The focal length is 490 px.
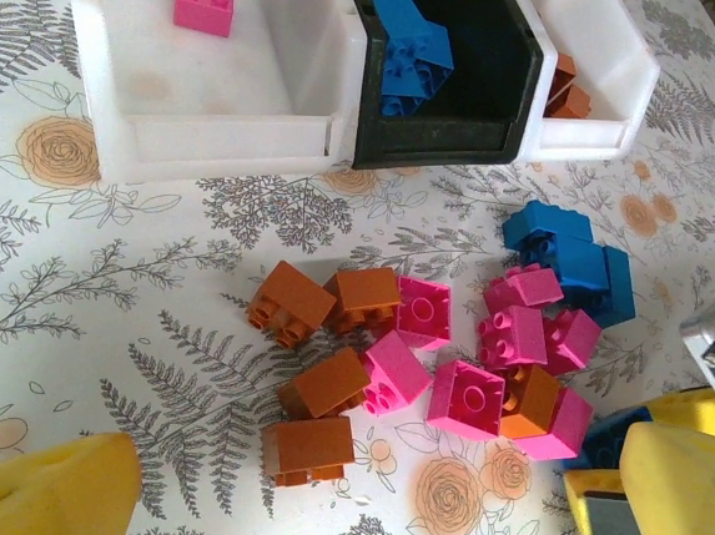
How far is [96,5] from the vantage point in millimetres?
183

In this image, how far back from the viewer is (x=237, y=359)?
228 mm

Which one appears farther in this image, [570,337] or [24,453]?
[570,337]

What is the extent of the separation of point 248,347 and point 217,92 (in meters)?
0.148

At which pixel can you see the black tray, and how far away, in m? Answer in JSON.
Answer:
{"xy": [433, 144], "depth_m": 0.282}

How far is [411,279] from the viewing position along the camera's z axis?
0.255m

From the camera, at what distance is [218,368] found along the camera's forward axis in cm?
22.4

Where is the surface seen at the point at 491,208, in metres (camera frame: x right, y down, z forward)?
(0.092, -0.040, 0.333)

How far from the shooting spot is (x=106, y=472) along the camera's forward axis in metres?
0.085

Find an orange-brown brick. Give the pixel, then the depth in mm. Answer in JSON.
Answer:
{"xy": [306, 449], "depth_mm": 194}

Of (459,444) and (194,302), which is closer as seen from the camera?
(194,302)

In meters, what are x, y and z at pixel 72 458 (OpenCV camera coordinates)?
(-0.047, 0.032, 0.080)

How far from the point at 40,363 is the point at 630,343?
0.349 meters

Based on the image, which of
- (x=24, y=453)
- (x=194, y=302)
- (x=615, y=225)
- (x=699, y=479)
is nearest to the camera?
(x=699, y=479)

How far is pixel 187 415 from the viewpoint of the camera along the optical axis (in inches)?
8.30

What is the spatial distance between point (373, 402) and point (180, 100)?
191mm

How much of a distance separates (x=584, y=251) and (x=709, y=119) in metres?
0.354

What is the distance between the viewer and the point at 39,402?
0.632ft

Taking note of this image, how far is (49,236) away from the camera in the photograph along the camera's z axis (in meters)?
0.218
